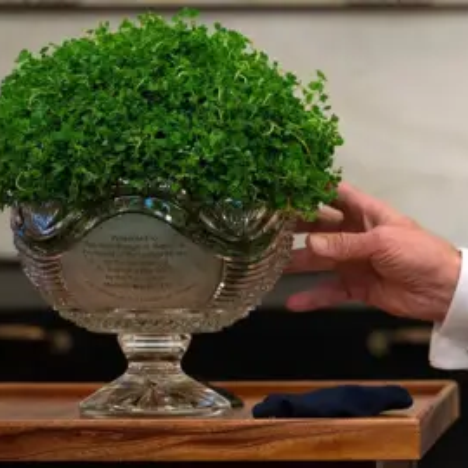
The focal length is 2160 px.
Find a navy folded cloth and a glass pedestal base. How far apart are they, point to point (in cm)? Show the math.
Navy folded cloth: pixel (335, 403), depth ≈ 162.8 cm
Glass pedestal base: pixel (156, 383), depth ≈ 172.2 cm
Offset in the image plane ≈ 14.4 cm
Depth offset = 172.2 - 162.8 = 9.4 cm
Distance = √(offset in the image plane² + depth offset²) = √(14.4² + 9.4²) = 17.2 cm
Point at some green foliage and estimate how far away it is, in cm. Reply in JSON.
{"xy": [153, 122], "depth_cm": 161.2}
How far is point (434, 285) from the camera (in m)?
1.889
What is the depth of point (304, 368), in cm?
255.5
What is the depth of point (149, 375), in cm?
173.5
